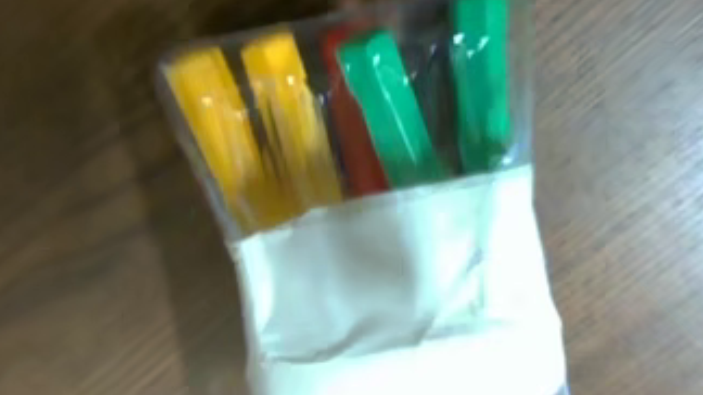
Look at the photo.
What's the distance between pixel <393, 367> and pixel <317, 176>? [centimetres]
4.1 cm
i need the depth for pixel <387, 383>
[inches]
5.5 in
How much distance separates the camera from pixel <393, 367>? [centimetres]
13.9 cm
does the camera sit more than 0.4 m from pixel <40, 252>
no
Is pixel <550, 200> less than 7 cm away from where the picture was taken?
no
